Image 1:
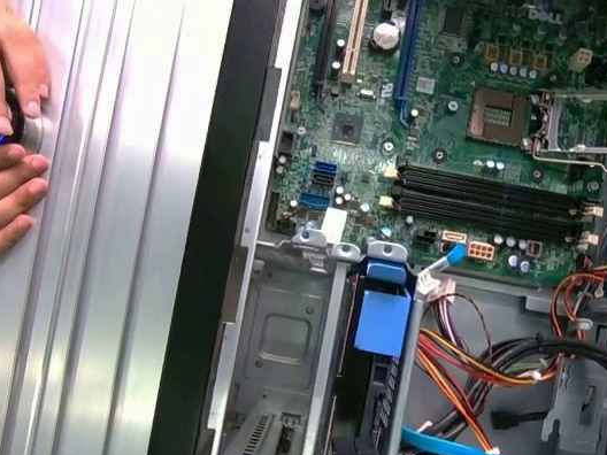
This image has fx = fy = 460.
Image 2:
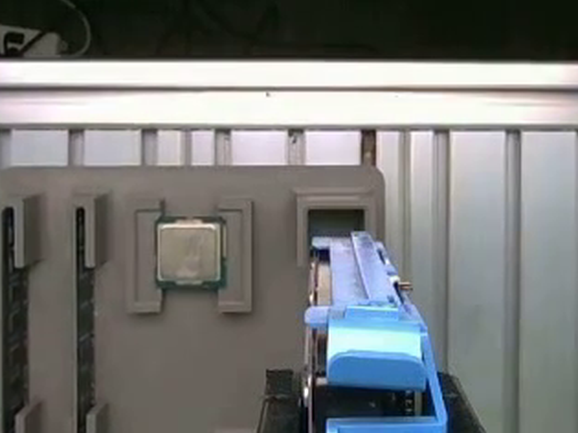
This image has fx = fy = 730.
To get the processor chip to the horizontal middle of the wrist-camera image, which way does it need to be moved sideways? Right
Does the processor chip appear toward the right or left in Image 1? Right
